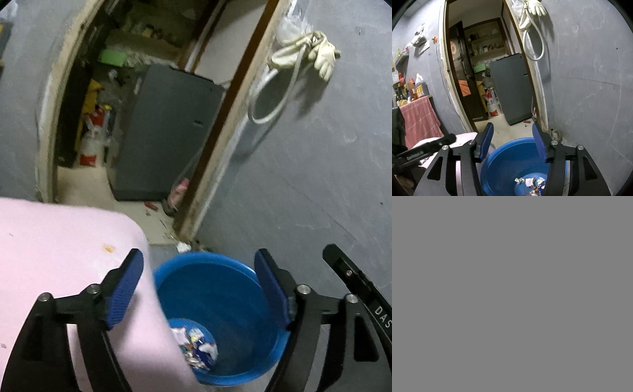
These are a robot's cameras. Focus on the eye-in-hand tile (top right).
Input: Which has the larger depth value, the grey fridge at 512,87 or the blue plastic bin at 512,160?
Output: The farther one is the grey fridge.
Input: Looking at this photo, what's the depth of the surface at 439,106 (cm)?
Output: Looks like 65.0 cm.
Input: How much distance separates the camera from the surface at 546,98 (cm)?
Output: Maybe 77.7 cm.
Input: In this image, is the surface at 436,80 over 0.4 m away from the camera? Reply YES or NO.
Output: YES
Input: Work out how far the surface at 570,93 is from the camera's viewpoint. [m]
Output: Maybe 0.527 m.
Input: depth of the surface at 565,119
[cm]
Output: 65.4 cm, roughly.
